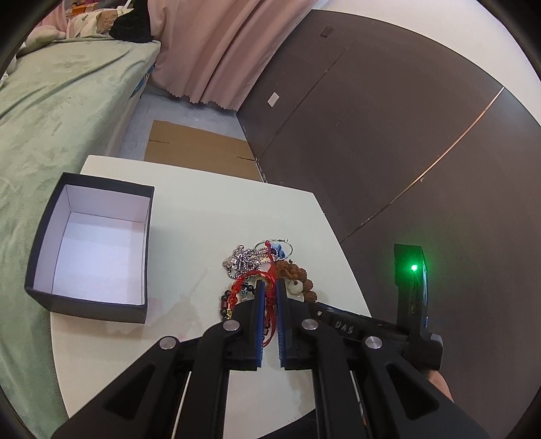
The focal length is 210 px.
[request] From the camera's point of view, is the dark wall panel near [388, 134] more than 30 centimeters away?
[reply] Yes.
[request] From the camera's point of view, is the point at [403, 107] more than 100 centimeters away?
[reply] No.
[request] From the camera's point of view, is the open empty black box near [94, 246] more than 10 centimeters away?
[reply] Yes.
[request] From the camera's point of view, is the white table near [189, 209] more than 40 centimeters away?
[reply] No.
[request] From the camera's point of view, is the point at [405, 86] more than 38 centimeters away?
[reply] Yes.
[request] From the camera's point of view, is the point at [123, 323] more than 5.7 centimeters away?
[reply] Yes.
